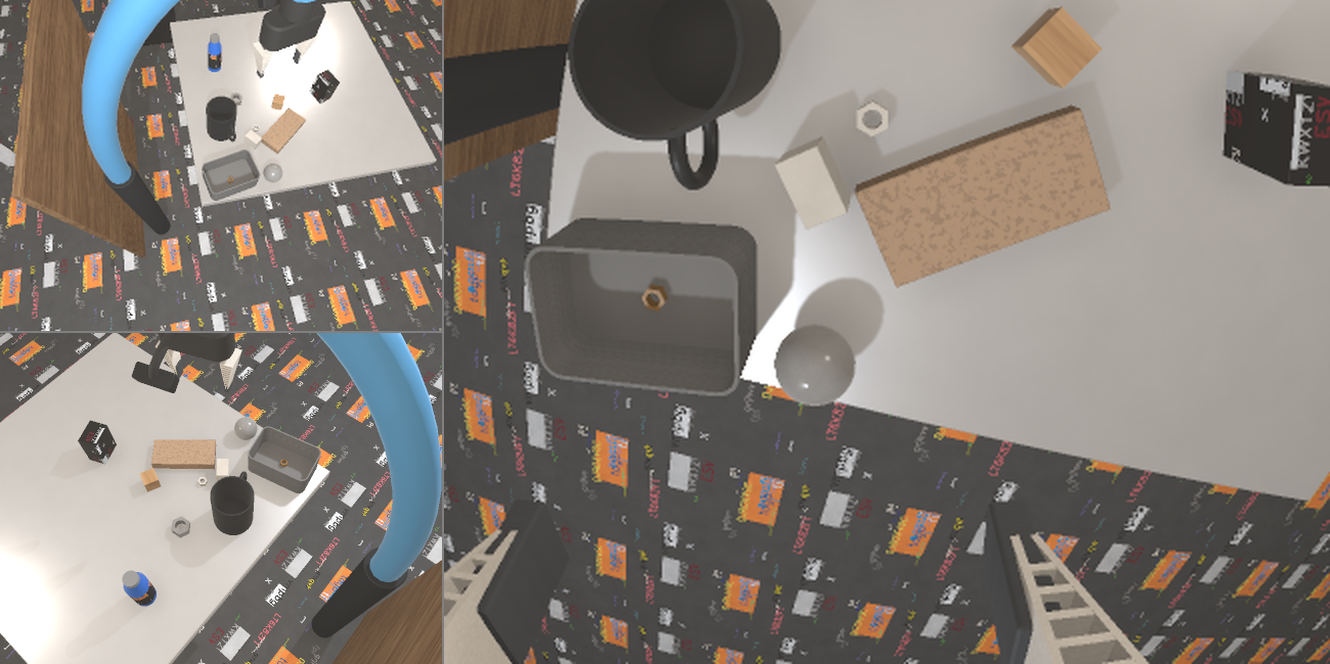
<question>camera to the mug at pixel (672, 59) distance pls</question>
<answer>around 35.9cm</answer>
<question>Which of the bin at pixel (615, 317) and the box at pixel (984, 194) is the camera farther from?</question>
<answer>the bin</answer>
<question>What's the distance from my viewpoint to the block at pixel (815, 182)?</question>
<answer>around 36.4cm</answer>
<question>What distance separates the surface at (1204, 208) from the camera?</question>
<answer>around 40.7cm</answer>
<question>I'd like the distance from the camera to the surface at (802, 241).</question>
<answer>around 42.1cm</answer>
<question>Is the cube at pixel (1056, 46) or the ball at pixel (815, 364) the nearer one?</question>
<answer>the cube</answer>
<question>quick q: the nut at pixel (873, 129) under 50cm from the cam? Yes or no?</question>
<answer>yes</answer>
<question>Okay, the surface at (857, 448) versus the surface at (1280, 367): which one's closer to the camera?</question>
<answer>the surface at (1280, 367)</answer>
